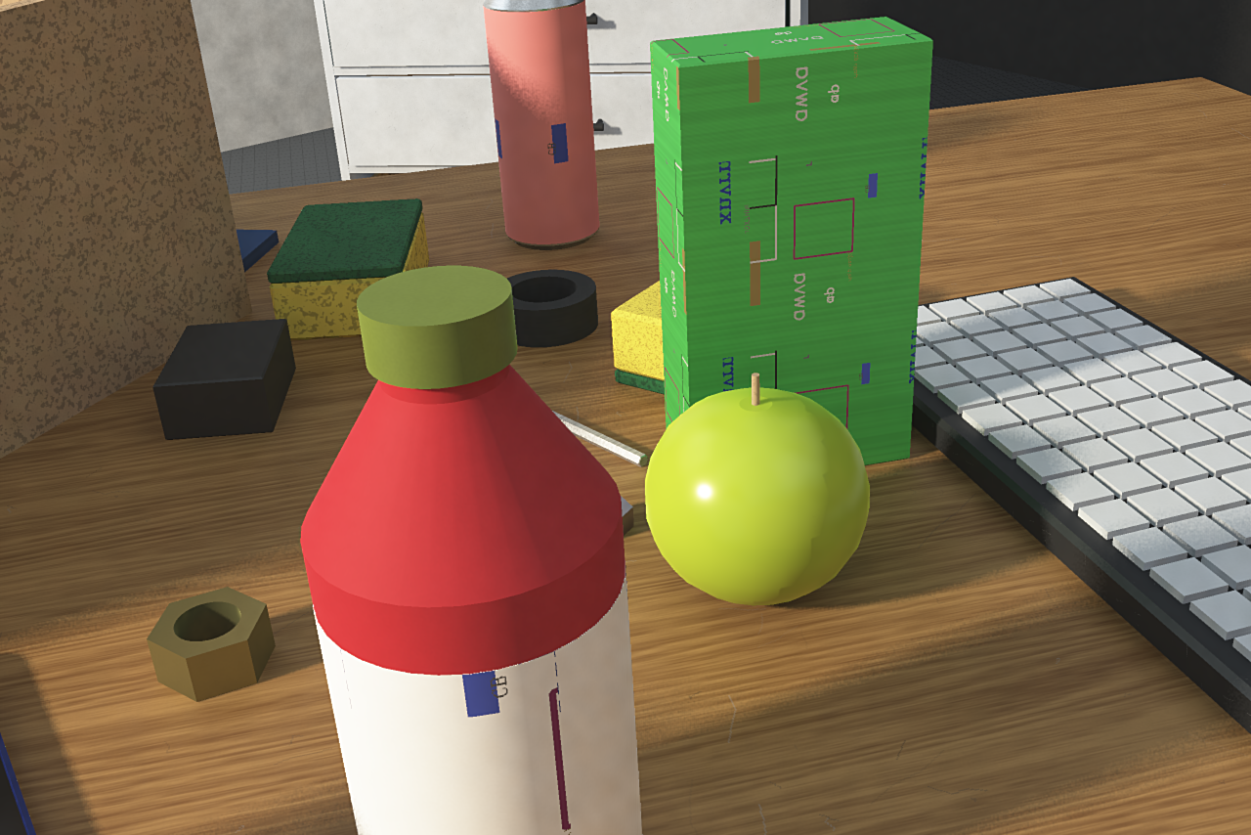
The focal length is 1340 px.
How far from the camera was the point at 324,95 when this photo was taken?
11.095ft

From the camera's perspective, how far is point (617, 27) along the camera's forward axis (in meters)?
1.880

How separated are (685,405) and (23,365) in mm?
282

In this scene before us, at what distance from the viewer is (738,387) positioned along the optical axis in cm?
48.5

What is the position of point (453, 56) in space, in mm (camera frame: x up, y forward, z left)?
(524, 1937, 249)

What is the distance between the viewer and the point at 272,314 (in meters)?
0.676

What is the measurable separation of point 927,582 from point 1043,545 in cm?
4.8

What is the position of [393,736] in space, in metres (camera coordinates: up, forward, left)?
(-0.065, 0.272, 0.047)

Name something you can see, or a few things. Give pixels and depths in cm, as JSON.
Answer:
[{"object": "bottle", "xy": [471, 585], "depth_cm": 25.4}]

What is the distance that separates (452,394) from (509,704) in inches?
2.49

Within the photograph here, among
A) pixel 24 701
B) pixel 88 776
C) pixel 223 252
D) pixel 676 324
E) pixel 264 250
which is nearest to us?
pixel 88 776

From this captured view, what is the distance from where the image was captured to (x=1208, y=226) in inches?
28.23

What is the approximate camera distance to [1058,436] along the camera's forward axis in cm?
49.2

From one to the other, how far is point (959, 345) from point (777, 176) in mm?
153

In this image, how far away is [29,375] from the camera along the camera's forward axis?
562mm

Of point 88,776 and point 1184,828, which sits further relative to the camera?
point 88,776

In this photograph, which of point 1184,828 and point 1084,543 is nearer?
point 1184,828

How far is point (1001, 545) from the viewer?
462 mm
